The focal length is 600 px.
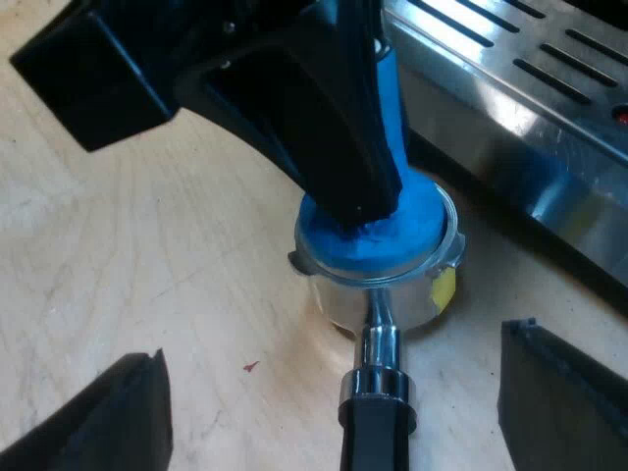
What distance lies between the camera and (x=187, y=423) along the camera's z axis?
219mm

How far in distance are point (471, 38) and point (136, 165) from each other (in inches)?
6.77

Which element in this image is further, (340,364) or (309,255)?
(340,364)

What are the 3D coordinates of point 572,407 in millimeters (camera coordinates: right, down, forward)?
(35, 23, 85)

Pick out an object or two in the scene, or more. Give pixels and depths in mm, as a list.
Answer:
- black angular housing (245, 69): 151 mm

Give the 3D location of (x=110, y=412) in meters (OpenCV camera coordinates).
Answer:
(-0.030, 0.023, 0.084)

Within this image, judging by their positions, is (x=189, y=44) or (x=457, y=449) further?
(x=457, y=449)

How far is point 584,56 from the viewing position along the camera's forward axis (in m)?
0.24

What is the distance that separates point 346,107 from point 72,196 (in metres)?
0.20

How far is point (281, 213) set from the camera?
0.28 m

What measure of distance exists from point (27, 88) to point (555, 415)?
14.00 inches

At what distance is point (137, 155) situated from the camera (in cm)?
31.1

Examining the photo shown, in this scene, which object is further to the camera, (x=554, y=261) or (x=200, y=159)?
(x=200, y=159)

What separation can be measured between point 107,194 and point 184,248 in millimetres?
56

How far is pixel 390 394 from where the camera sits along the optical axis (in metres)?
0.19

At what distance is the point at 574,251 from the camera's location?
0.23 meters

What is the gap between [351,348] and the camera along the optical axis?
9.15 inches

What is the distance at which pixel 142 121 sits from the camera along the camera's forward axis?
10.5 centimetres
